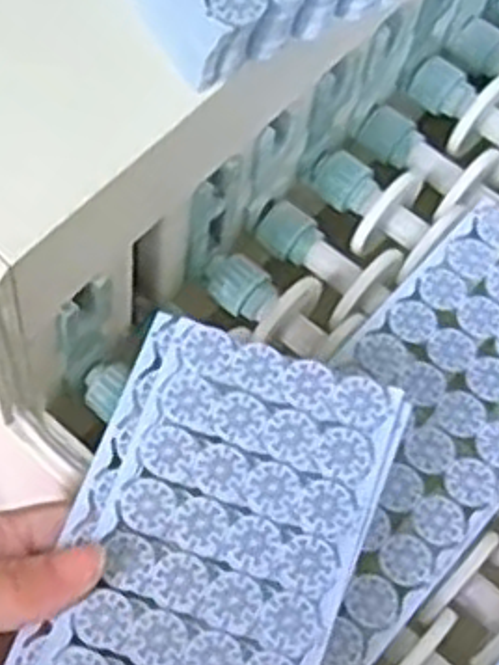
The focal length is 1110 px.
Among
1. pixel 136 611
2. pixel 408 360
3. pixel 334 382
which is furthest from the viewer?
pixel 408 360

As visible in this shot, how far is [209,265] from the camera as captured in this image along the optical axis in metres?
0.458

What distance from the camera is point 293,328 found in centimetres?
44.9

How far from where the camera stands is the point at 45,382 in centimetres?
40.8

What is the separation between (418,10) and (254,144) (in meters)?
0.103

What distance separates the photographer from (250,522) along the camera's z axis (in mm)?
357

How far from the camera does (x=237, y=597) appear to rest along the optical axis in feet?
1.137

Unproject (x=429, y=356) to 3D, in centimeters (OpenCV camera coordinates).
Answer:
(6.7, 0.9, 43.0)

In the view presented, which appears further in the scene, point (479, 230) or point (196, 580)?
point (479, 230)

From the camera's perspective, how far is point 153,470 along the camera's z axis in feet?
1.184

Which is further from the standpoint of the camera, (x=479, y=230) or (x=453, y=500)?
(x=479, y=230)

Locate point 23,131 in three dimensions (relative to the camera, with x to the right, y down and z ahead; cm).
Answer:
(-7.2, -6.4, 34.8)

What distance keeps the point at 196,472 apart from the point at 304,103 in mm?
157

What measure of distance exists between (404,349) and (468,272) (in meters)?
0.044

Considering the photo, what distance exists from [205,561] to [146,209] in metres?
0.121

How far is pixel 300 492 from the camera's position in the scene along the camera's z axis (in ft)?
1.191

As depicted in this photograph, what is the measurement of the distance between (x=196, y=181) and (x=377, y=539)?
141mm

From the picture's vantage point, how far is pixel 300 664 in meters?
0.340

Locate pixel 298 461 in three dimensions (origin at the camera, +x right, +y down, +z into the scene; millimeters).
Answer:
(16, 42, 368)

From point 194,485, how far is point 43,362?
3.07 inches

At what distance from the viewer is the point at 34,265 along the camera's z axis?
1.111ft

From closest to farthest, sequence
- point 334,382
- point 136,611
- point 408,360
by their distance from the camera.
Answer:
1. point 136,611
2. point 334,382
3. point 408,360

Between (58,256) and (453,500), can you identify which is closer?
(58,256)
